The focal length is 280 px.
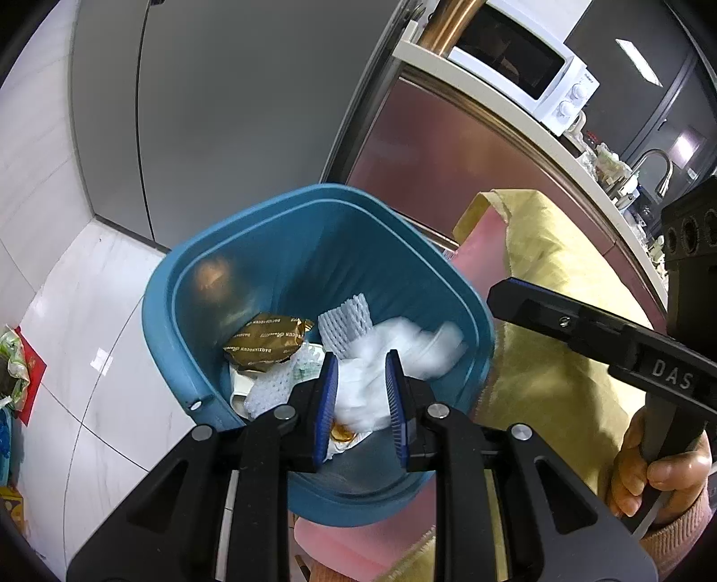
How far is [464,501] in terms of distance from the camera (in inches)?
1.69

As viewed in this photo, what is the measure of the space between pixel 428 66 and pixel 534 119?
0.396m

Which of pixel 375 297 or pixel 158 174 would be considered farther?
pixel 158 174

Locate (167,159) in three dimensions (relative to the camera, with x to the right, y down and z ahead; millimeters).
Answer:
(-440, -292, 453)

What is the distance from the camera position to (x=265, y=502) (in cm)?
4.3

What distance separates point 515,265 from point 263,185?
476 mm

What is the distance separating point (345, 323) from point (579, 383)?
20.1 centimetres

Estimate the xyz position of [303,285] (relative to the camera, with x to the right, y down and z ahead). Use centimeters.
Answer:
(-6.0, -0.4, 27.3)

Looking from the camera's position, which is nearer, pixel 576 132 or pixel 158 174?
pixel 158 174

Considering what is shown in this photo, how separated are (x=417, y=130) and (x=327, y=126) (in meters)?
0.178

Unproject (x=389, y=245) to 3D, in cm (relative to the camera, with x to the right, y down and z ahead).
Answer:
(2.0, -3.5, 21.3)

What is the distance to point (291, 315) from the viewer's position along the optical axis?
29.8cm

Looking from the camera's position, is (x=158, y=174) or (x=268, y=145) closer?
(x=268, y=145)

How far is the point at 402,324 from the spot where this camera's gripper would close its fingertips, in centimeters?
11.0

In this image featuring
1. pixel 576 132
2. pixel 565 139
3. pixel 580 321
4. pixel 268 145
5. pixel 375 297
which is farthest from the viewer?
pixel 576 132

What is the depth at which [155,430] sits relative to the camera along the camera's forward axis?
0.488 metres

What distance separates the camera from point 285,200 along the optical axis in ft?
0.609

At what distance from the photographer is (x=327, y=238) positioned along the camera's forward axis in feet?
0.762

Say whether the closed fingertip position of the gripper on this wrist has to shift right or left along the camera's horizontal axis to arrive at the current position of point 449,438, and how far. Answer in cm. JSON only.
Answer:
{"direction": "right", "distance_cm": 2.4}

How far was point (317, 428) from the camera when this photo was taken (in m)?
0.074

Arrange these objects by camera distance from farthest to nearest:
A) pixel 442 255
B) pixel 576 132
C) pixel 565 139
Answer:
pixel 576 132
pixel 565 139
pixel 442 255

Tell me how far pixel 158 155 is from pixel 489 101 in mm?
697

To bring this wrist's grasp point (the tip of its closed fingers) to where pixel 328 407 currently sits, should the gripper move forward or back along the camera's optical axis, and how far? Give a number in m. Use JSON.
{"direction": "back", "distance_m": 0.039}

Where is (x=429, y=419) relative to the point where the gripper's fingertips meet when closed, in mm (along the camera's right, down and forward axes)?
(20, 4, -57)

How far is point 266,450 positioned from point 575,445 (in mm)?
144

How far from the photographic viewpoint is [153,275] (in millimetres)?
112

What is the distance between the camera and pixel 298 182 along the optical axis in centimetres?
49.4
